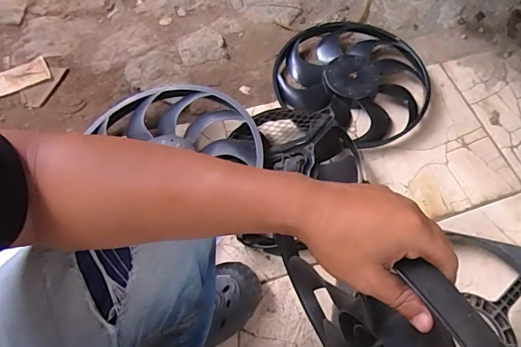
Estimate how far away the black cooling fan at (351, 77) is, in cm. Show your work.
Endpoints: (272, 84), (431, 84)
Physical size ≈ 40.0 cm
Size in the image = 431 - 272 = 159 px
Focal length ≈ 420 px
Depth = focal length * physical size / size in the image = 420 * 40.0 / 159 = 105.7 cm
